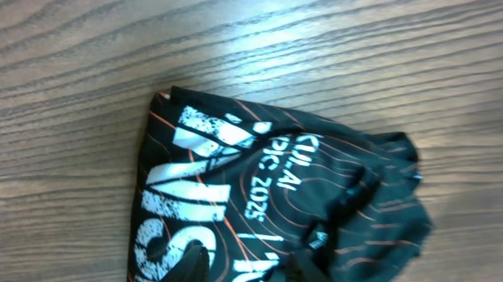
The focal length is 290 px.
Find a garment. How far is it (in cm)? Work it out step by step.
Location: (267, 182)
Endpoints: (135, 194), (425, 236)
Apparent size = sqrt((425 - 135)^2 + (236 - 194)^2) = 293 px
True size: about 19.5 cm
Distance = focal length * true size / apparent size = 290 * 19.5 / 293 = 19.3 cm
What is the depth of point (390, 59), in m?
0.200
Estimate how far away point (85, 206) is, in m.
0.199
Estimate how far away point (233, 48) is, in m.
0.183
